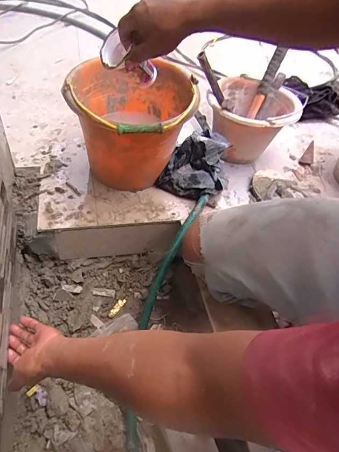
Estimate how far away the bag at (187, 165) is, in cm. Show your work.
Edge pixels: (155, 181), (227, 181)
Actual span ≈ 16.9 cm
Span in pixels = 227 - 155 = 72 px
Focal length ≈ 320 px
Distance from the camera = focal length × actual span / span in pixels = 320 × 16.9 / 72 = 75.1 cm
